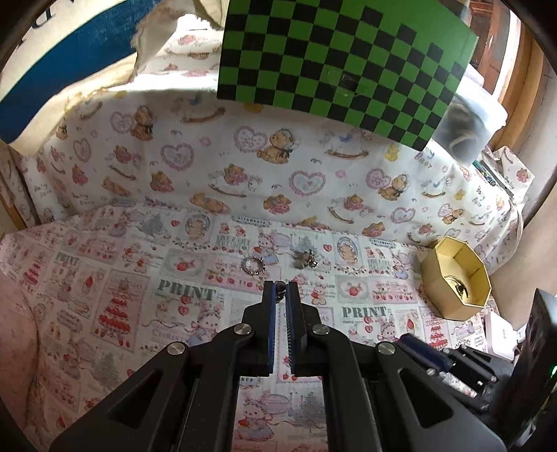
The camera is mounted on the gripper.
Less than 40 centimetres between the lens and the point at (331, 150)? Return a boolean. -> true
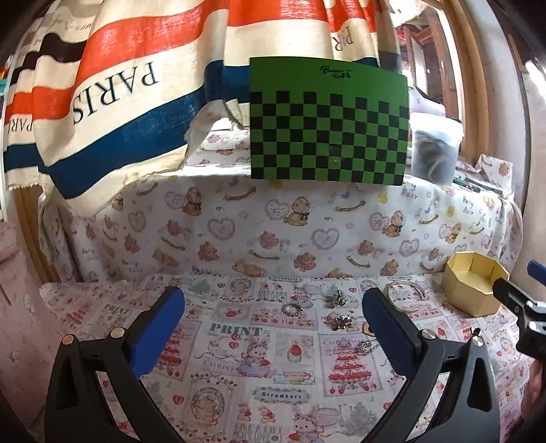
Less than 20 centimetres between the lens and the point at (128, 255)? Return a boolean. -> false
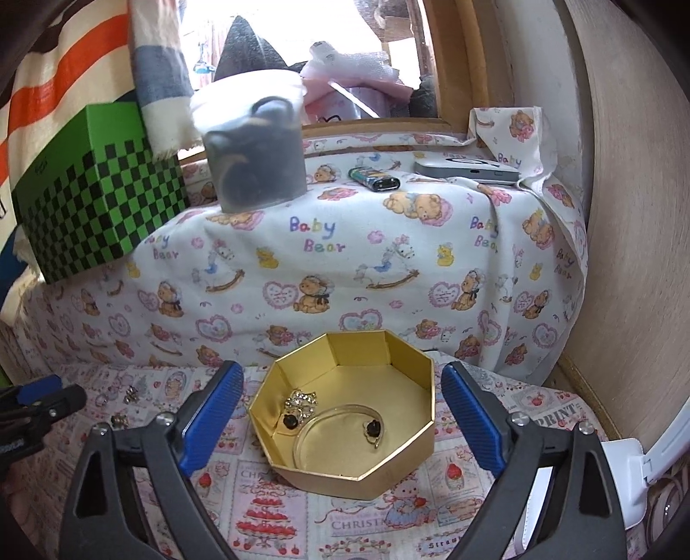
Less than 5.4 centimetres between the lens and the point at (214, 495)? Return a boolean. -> false
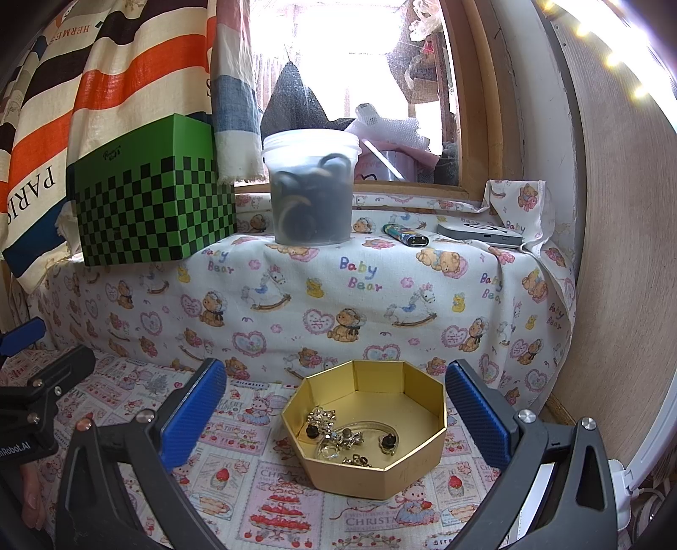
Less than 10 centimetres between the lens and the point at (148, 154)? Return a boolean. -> false
